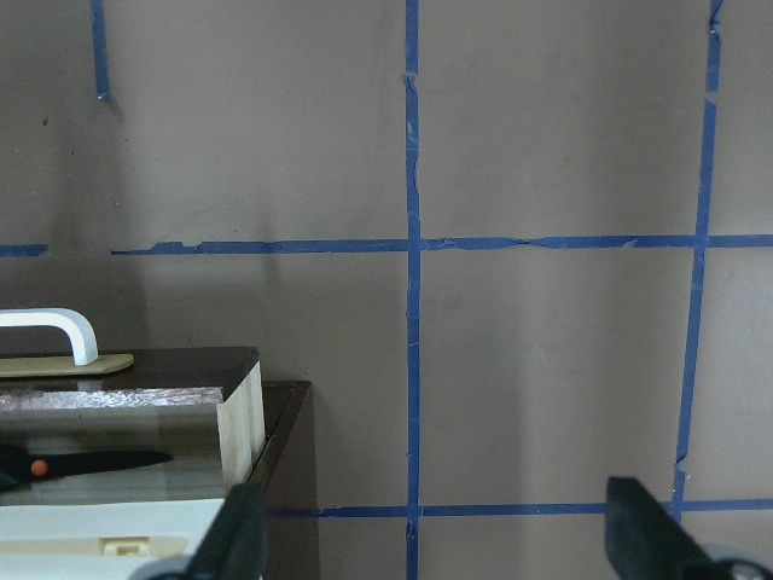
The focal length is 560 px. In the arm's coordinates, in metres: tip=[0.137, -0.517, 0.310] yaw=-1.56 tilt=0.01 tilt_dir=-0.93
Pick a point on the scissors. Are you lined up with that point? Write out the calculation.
Scissors: pixel (22, 468)
Spot straight below the gripper: (402, 318)
Offset right in the image: about -0.245 m
Offset up in the image: about -0.069 m
Image right, in the arm's axes = (cos(yaw), sin(yaw)) = (cos(-1.56), sin(-1.56)) = (0.011, -1.000)
Image up, in the arm's axes = (-sin(yaw), cos(yaw)) = (1.000, 0.011)
Move = offset right * image right + offset up * image up = -0.245 * (0.011, -1.000) + (-0.069) * (1.000, 0.011) = (-0.072, 0.244) m
New position = tip + move = (0.137, -0.517) + (-0.072, 0.244) = (0.065, -0.273) m
Length of the move = sqrt((-0.072)^2 + 0.244^2) = 0.254 m
Lined up (within 0.02 m)? 0.254 >= 0.02, so no
